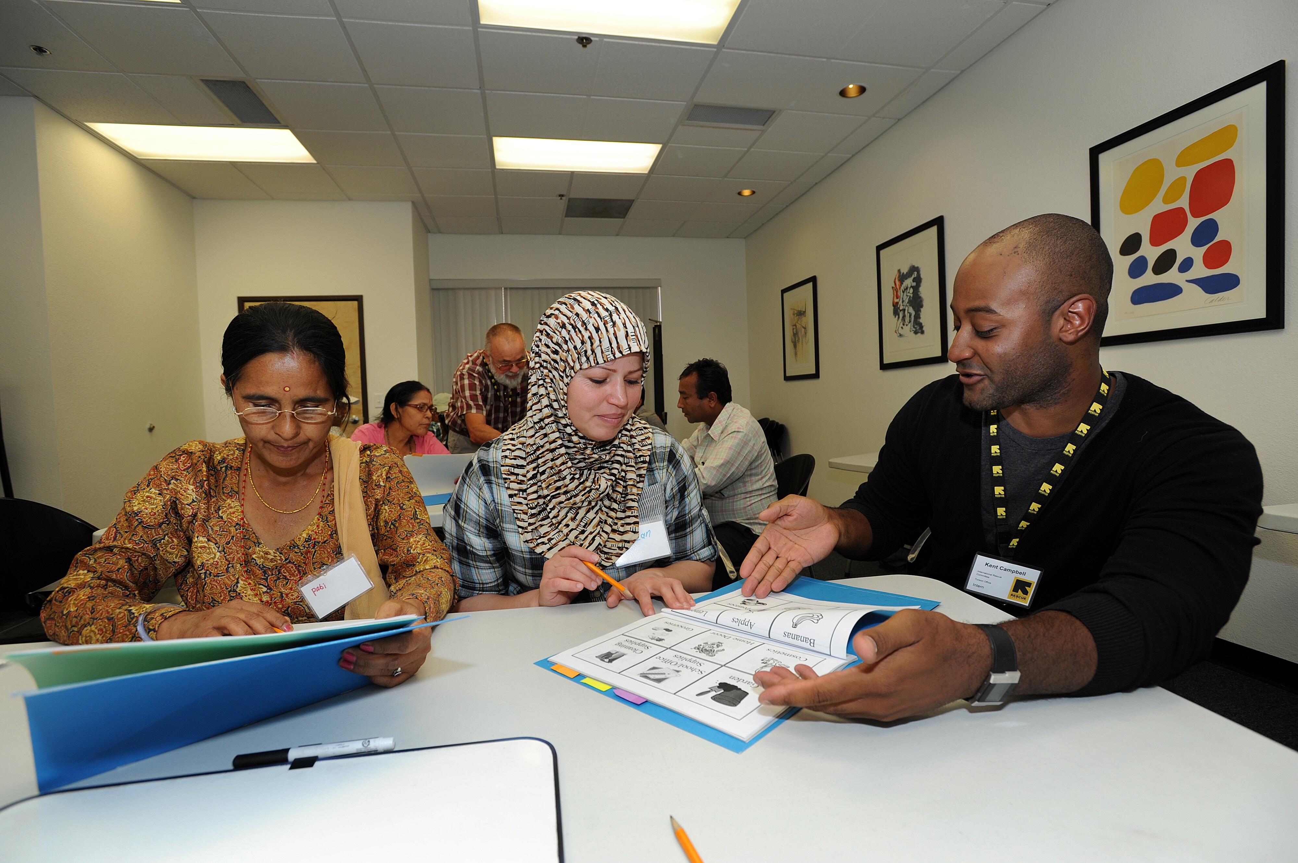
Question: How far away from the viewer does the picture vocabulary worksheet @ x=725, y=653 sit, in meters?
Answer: 0.709 m

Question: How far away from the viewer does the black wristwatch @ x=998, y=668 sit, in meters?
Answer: 0.588 m

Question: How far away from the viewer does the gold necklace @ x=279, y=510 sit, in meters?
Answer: 1.021 m

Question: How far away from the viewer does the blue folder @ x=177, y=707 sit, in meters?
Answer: 0.510 m

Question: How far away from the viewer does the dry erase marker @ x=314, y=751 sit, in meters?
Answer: 0.540 m

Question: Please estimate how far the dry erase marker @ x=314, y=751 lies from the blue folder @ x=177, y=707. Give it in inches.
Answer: 3.7 in

